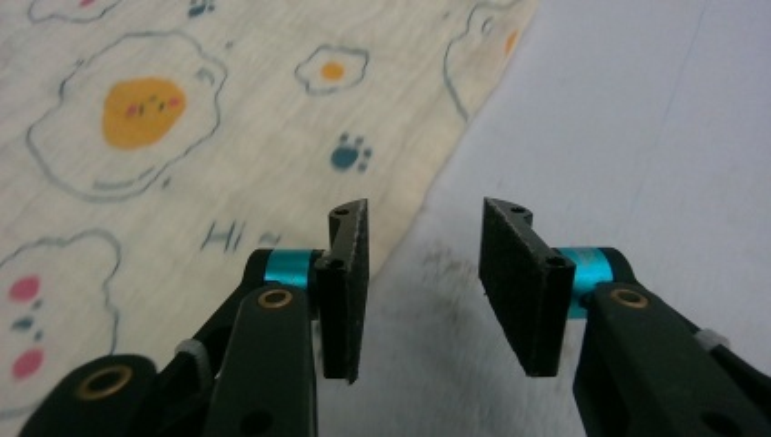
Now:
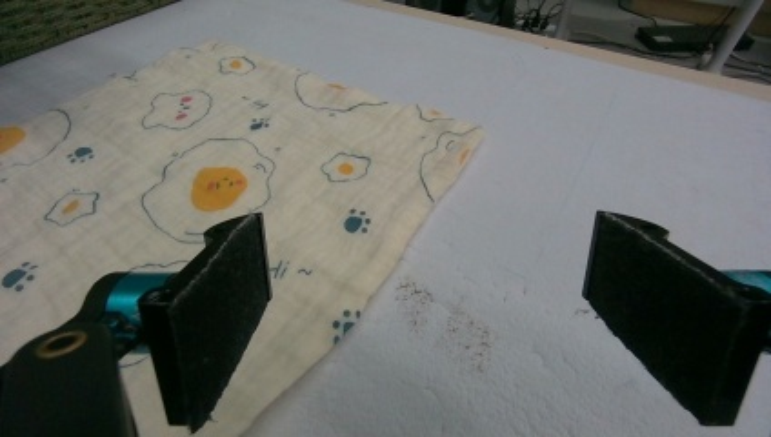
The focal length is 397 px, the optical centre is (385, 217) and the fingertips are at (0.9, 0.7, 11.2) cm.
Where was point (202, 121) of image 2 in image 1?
[118, 6]
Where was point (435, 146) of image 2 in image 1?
[466, 29]
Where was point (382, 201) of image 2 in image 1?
[389, 120]
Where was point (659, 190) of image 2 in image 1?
out of view
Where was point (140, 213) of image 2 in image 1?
[27, 158]
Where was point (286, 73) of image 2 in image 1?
out of view
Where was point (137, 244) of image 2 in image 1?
[25, 209]
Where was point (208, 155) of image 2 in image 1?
[126, 60]
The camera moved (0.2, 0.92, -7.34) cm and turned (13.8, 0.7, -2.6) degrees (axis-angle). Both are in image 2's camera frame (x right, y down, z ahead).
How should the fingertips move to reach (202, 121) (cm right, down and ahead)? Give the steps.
Same point in image 1: (118, 6)
Lens distortion: small
With the camera's turn undone = (118, 6) rotated by (-13.8, -0.7, 2.6) degrees = (143, 105)
Shift in x = 143 - 202 = -59 px
Pixels from centre = 143 - 385 = -242 px
Depth = (focal length * move right - pixels from centre * move ahead) / shift = (397 * 0.2 - (-242) * (-7.34)) / (-59) = (79.4 - 1776.28) / (-59) = -1696.88 / (-59) = 28.8 cm
Right of the camera = (x - centre x) * depth / focal length = (202 - 385) * 28.8 / 397 = -13.3 cm
Down from the camera = (y - centre y) * depth / focal length = (121 - 217) * 28.8 / 397 = -7.0 cm
Offset = (right, down, depth) - fingertips = (-13.3, -7.0, 28.8) - (0.9, 0.7, 11.2) = (-14.2, -7.7, 17.6) cm
Between the fingers? no
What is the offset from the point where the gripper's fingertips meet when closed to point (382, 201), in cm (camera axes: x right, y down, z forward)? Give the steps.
Same point in image 1: (389, 120)
Lens distortion: small
With the camera's turn undone = (389, 120) rotated by (-13.8, -0.7, 2.6) degrees = (386, 218)
Shift in y = 218 - 201 = 17 px
Pixels from centre = 218 - 217 = 1 px
Depth = (focal length * move down - pixels from centre * move ahead) / shift = (397 * 0.92 - 1 * (-7.34)) / 17 = (365.24 - (-7.34)) / 17 = 372.58 / 17 = 21.9 cm
Right of the camera = (x - centre x) * depth / focal length = (382 - 385) * 21.9 / 397 = -0.2 cm
Down from the camera = (y - centre y) * depth / focal length = (201 - 217) * 21.9 / 397 = -0.9 cm
Offset = (right, down, depth) - fingertips = (-0.2, -0.9, 21.9) - (0.9, 0.7, 11.2) = (-1.1, -1.6, 10.7) cm
Between the fingers? no
